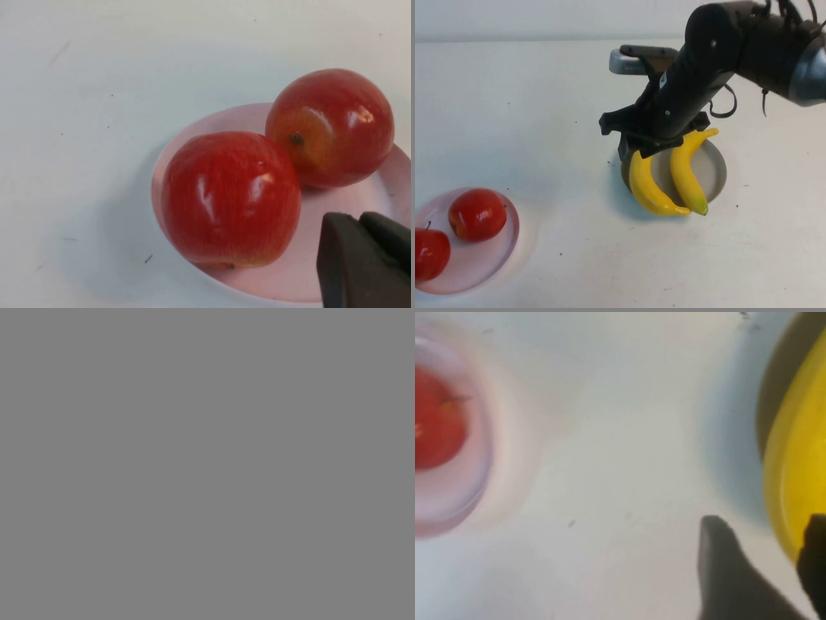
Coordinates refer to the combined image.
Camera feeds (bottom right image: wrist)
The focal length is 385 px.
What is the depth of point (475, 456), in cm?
30.1
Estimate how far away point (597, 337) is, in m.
0.262
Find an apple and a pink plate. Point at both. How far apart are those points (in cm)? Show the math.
Apple: pixel (434, 421), depth ≈ 29.4 cm
Pink plate: pixel (453, 498), depth ≈ 31.5 cm
Gap across the image ≈ 6.0 cm
Depth gap = 31.5 - 29.4 = 2.1 cm
Distance = √(gap across the image² + depth gap²) = √(6.0² + 2.1²) = 6.4 cm
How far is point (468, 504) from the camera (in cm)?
31.1
